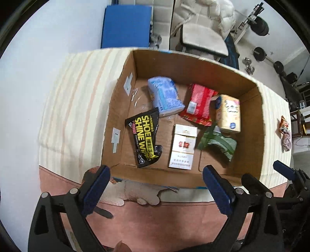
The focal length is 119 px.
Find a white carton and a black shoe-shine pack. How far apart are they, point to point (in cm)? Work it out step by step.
White carton: pixel (183, 148), depth: about 28.5 cm
Black shoe-shine pack: pixel (145, 138), depth: about 25.8 cm
Difference across the image: about 9.3 cm
Depth difference = 28.5 - 25.8 = 2.7 cm
Total distance = sqrt(difference across the image^2 + depth difference^2) = sqrt(9.3^2 + 2.7^2) = 9.7 cm
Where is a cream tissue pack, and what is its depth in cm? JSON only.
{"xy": [229, 113], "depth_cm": 26.0}
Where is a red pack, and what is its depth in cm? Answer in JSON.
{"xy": [199, 105], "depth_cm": 27.8}
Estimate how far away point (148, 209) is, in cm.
27.8
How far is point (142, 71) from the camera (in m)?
0.28
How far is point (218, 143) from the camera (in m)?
0.24
